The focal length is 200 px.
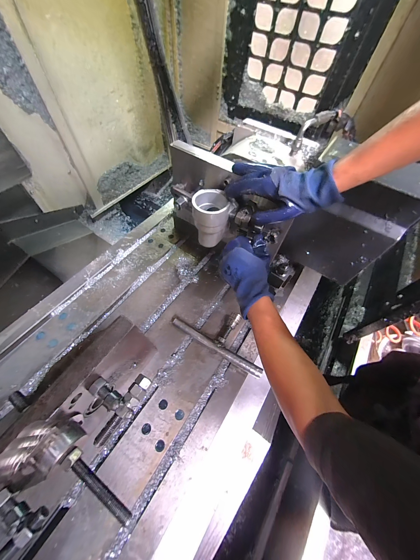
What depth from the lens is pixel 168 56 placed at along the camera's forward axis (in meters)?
1.09

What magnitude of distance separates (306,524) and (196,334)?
88.3cm

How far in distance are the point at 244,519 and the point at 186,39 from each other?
2.05 meters

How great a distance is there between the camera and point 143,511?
0.35m

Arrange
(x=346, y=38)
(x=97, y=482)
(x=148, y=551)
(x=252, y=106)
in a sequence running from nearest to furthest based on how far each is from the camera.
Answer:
(x=97, y=482) → (x=148, y=551) → (x=346, y=38) → (x=252, y=106)

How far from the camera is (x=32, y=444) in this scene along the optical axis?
26.5 cm

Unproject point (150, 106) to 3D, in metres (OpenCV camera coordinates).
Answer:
(-0.329, -0.964, 1.142)

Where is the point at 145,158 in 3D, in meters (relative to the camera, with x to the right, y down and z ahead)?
(-0.406, -0.757, 1.282)

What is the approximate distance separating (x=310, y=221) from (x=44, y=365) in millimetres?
658

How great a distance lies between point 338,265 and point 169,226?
51.9 cm

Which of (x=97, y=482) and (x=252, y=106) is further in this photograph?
(x=252, y=106)

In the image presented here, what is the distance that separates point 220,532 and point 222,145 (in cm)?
106.1

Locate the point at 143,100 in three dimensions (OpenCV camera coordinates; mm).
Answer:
(-353, -955, 1092)

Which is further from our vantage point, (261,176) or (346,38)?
(346,38)

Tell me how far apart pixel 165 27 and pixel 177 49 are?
93 mm

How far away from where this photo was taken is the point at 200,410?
0.44 metres

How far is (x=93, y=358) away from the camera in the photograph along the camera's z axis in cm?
29.0

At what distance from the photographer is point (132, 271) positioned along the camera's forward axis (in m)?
0.61

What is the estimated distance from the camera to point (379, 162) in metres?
0.27

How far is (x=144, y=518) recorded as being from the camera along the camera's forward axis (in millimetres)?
345

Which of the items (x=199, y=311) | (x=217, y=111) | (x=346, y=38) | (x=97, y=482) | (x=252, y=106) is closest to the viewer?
(x=97, y=482)

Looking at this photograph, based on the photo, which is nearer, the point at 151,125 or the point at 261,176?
the point at 261,176

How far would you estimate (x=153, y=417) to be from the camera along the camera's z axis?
422 mm
